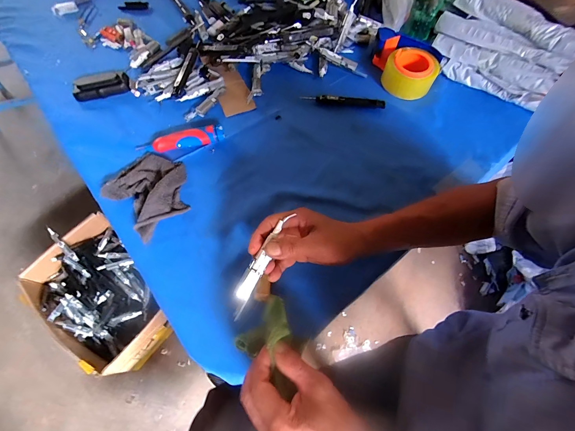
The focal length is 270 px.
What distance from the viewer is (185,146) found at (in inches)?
19.88

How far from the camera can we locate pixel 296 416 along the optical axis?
257 millimetres

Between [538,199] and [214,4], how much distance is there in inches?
30.94

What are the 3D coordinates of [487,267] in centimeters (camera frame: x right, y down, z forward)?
(74.5, 19.4, 102.2)

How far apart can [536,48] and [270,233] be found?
62.6 cm

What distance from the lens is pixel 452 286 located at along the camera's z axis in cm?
103.0

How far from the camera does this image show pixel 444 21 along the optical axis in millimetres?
568

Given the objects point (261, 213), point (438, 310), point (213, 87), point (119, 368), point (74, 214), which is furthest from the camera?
point (74, 214)

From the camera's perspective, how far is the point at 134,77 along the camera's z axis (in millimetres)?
583

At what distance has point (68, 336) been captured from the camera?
80.4 cm

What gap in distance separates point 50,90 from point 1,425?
3.316 feet

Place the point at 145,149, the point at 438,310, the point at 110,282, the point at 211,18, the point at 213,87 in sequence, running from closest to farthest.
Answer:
the point at 145,149
the point at 213,87
the point at 211,18
the point at 110,282
the point at 438,310

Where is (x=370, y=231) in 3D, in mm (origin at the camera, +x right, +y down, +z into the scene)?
(107, 20, 353)

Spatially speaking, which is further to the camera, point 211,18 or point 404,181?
point 211,18

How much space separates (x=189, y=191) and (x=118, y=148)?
0.184 metres

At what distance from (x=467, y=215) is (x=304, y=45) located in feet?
1.554

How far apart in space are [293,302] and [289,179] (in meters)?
0.206

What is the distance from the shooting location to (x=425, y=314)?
3.212ft

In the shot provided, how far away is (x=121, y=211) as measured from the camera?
0.453 metres

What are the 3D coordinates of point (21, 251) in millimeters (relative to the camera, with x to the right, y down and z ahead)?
(-1047, 142, 1079)

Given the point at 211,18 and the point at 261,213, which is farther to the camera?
the point at 211,18

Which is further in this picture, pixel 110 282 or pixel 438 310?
pixel 438 310

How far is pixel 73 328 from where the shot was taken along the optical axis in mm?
817
